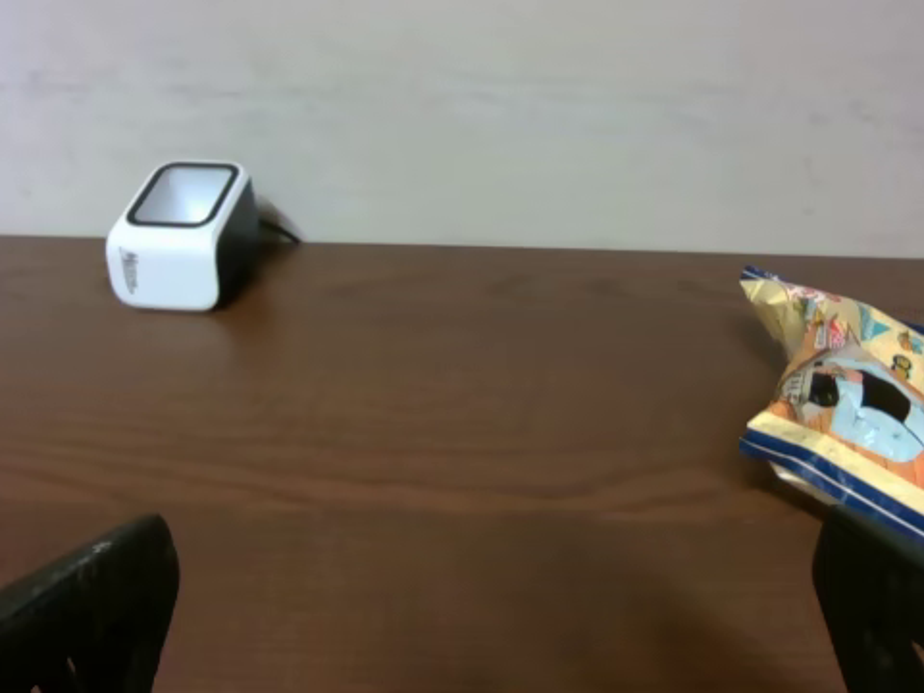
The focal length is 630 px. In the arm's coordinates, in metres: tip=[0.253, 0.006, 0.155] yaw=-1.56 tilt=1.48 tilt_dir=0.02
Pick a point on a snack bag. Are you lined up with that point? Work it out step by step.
Snack bag: at (859, 439)
Going straight down, the gripper lands: below the image
Offset right in the image ≈ 0.166 m
Offset up in the image ≈ 0.158 m
Image right, in the arm's axes = (cos(yaw), sin(yaw)) = (cos(-1.56), sin(-1.56)) = (0.011, -1.000)
Image up, in the arm's axes = (-sin(yaw), cos(yaw)) = (1.000, 0.011)
Move = offset right × image right + offset up × image up = 0.166 × (0.011, -1.000) + 0.158 × (1.000, 0.011) = (0.160, -0.164) m
New position = tip + move = (0.253, 0.006) + (0.160, -0.164) = (0.413, -0.158) m
Length of the move = √(0.160² + (-0.164)²) = 0.229 m
Lined up (within 0.02 m)? 0.229 ≥ 0.02, so no
